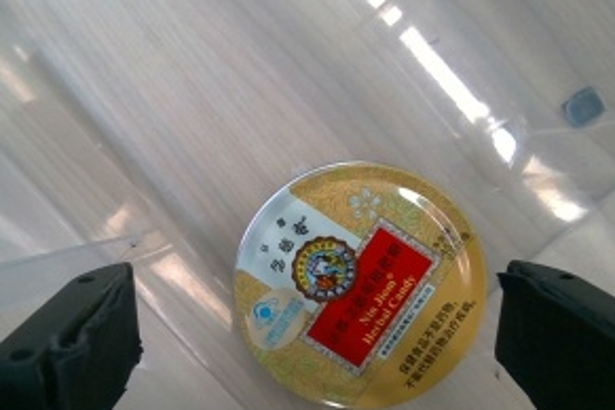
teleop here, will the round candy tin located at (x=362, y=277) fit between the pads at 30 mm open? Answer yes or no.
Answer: no
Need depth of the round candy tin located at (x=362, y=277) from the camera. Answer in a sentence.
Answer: The photo places the round candy tin located at (x=362, y=277) at a depth of 125 mm.
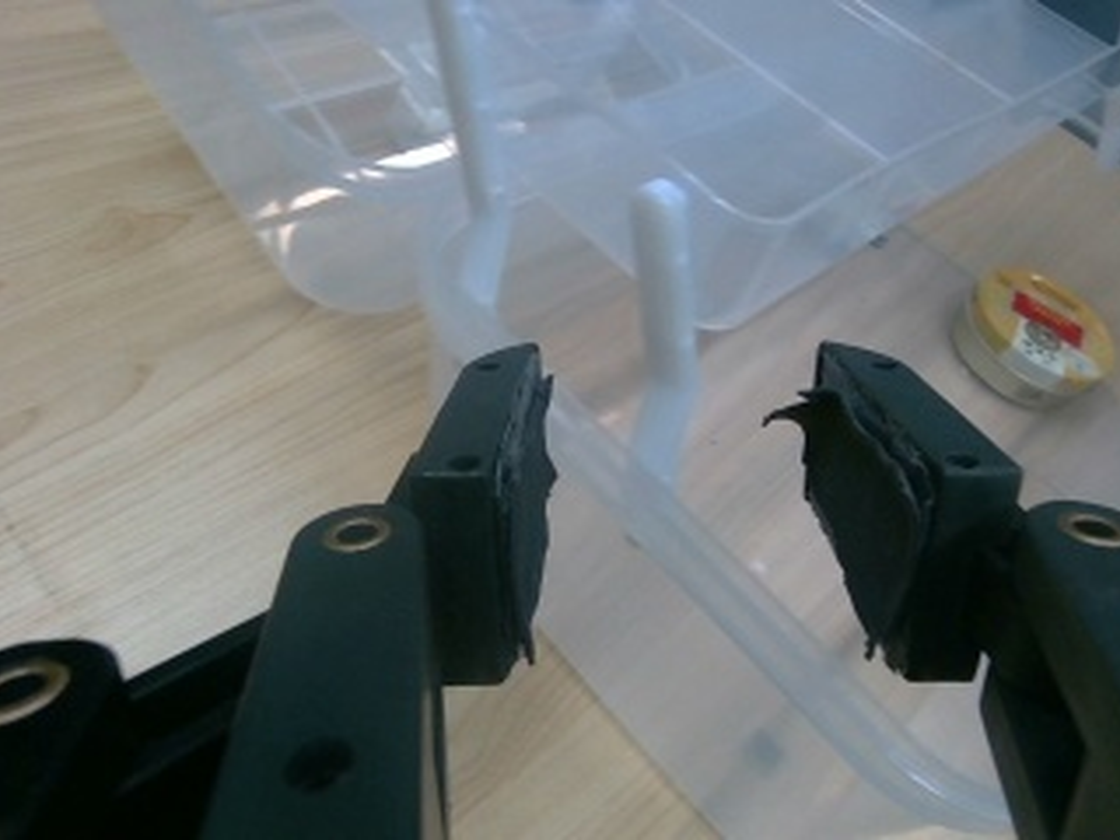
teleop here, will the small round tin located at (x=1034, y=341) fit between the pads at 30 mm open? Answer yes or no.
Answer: no
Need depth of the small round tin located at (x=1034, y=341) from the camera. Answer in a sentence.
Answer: The photo places the small round tin located at (x=1034, y=341) at a depth of 339 mm.
